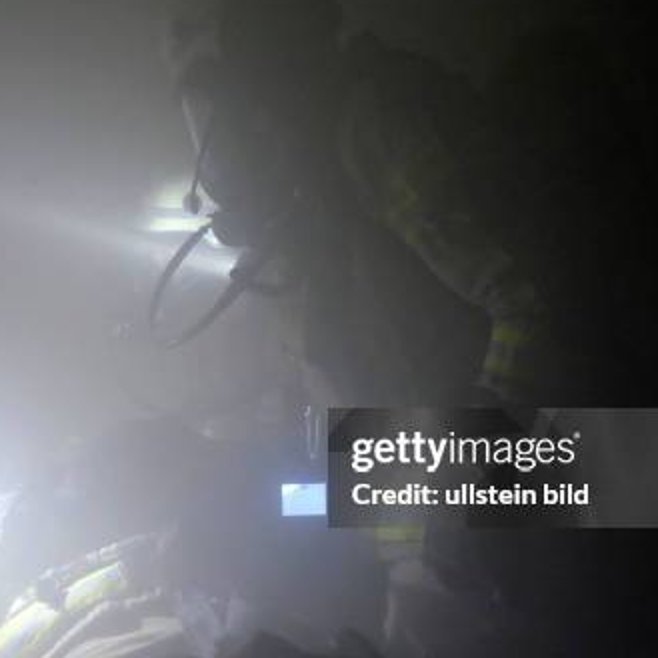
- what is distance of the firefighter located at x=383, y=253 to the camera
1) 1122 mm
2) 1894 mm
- 1) 1122 mm
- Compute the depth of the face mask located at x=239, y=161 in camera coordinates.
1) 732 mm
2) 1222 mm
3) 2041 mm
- 2) 1222 mm
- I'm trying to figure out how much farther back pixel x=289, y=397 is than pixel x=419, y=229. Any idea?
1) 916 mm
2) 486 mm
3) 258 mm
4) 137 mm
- 3) 258 mm
